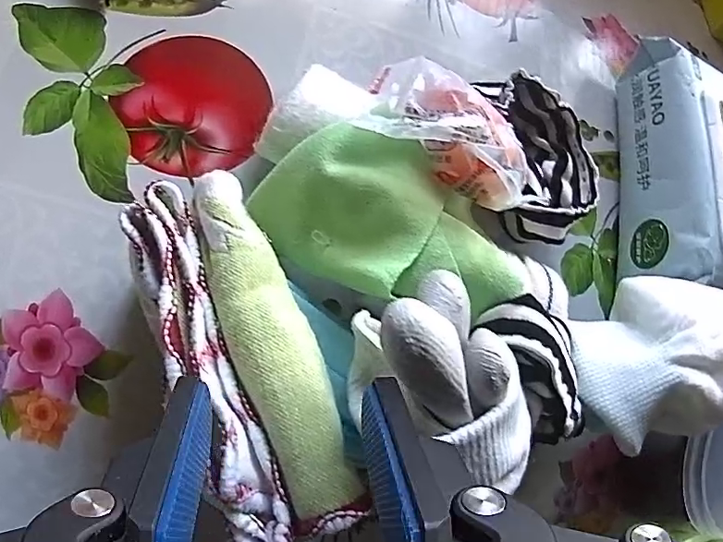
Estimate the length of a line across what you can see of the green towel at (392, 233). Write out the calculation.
Physical span ≈ 4.7 cm
Edge pixels: (335, 281), (446, 189)
Span in the image = √((446 − 335)² + (281 − 189)²) = 144 px
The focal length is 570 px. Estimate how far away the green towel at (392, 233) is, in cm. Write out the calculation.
Distance from the camera = focal length × physical span ÷ span in the image = 570 × 4.7 ÷ 144 = 18.6 cm
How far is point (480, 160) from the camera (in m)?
0.169
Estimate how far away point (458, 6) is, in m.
0.270
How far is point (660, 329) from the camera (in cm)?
17.5
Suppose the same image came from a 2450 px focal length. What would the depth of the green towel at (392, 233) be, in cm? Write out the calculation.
Distance from the camera = focal length × physical span ÷ span in the image = 2450 × 4.7 ÷ 144 = 80.0 cm
